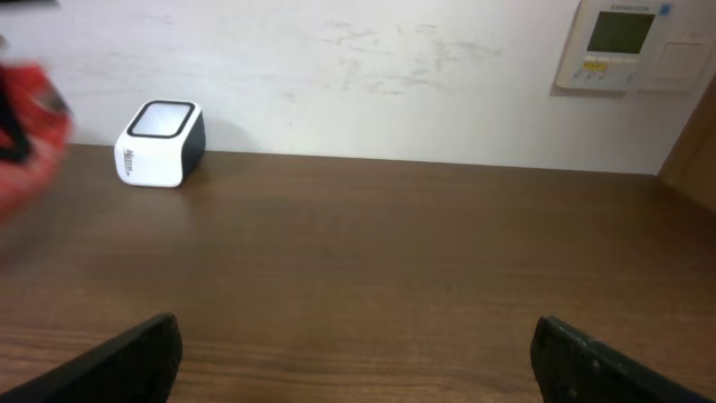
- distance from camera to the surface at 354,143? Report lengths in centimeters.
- Around 62.3 cm.
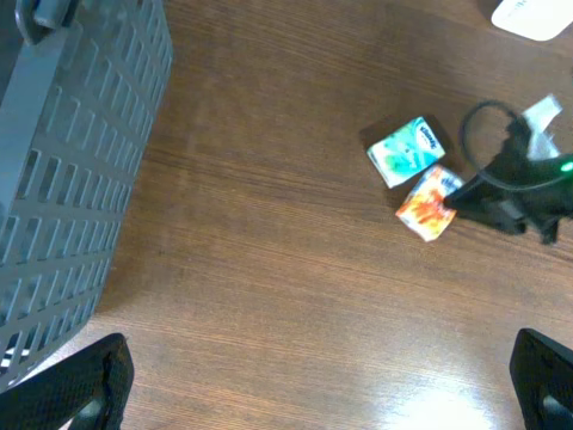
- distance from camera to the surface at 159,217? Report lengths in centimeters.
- Around 45.2 cm.
